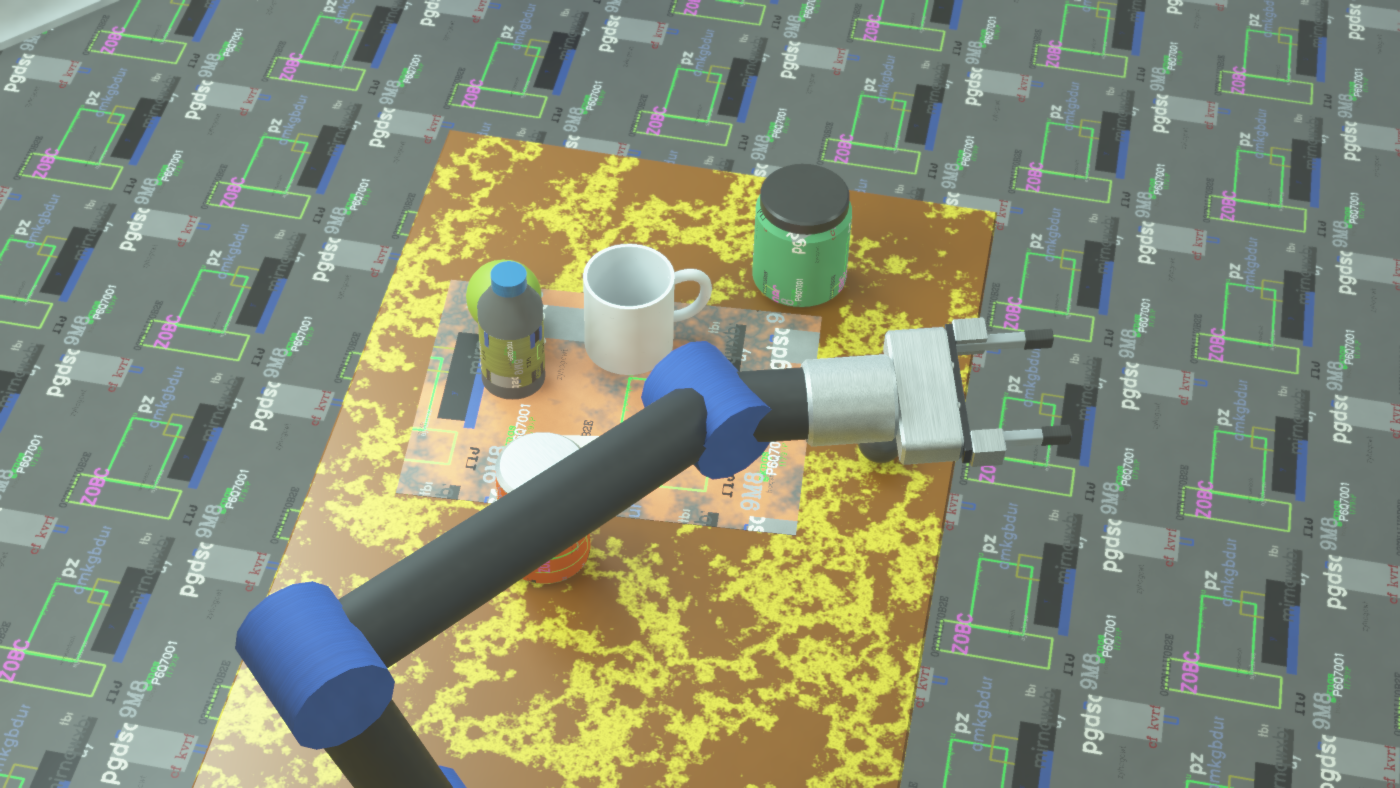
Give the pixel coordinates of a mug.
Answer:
(634, 307)

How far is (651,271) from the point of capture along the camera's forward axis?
221.3cm

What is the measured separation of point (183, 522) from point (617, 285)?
45.94 inches

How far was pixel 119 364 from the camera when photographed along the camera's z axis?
3388mm

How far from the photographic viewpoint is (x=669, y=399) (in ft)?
5.944

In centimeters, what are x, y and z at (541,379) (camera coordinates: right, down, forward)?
(-13.7, -1.3, 219.2)

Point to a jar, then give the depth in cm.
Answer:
[802, 235], 220.2 cm

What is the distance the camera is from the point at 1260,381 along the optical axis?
11.195 feet

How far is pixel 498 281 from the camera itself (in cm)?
210.6

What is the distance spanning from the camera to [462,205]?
2.348m

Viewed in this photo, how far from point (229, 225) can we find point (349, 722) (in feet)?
6.952

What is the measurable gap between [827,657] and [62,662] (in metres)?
1.368

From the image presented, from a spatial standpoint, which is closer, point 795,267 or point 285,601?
point 285,601

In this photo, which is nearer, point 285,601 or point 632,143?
point 285,601

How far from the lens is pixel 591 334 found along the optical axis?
2.196 metres

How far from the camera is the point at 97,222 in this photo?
356.7 cm

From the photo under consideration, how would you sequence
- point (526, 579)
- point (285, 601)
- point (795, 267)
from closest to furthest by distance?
point (285, 601) → point (526, 579) → point (795, 267)

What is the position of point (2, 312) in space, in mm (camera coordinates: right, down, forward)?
(-949, -111, 3447)

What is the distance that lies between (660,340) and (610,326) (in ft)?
0.167
